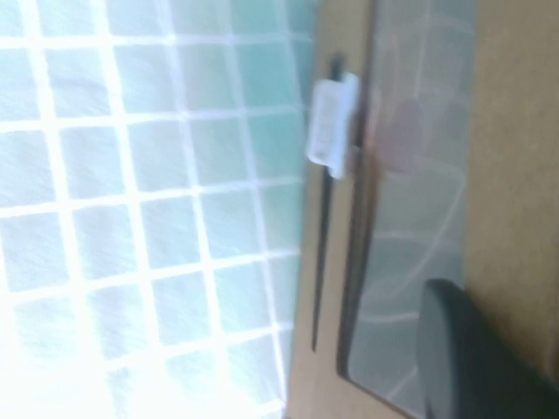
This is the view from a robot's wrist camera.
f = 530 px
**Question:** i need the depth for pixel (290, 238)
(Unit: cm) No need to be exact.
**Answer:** about 36 cm

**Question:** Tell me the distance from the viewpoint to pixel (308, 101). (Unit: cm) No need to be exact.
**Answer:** about 37 cm

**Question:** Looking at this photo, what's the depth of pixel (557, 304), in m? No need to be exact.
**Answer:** about 0.09 m

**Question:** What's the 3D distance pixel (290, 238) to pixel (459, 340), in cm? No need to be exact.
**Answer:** about 27 cm

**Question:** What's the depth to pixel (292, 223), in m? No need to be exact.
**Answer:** about 0.36 m

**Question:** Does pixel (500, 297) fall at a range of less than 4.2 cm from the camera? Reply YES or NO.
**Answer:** NO

